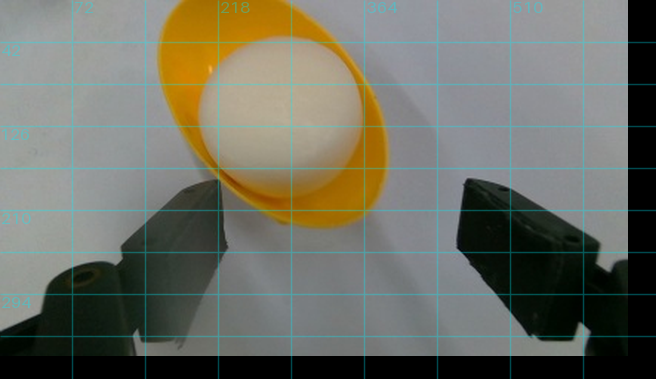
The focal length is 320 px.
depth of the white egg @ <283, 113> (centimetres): 12
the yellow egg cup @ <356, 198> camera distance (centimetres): 14
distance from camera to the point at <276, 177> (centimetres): 13
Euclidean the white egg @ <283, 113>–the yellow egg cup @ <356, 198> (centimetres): 5
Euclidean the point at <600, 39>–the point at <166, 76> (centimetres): 24
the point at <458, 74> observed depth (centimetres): 19
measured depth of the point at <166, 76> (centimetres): 14
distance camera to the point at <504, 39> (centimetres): 19
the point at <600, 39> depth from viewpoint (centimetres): 19
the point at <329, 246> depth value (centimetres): 17
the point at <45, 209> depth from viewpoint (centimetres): 18
